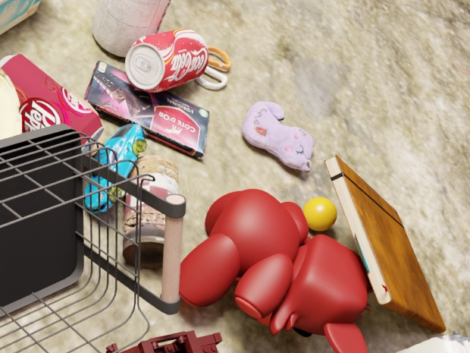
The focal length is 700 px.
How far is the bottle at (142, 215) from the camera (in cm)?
71.3
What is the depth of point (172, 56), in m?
0.78
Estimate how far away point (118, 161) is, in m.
0.70
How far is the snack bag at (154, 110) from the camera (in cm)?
81.0
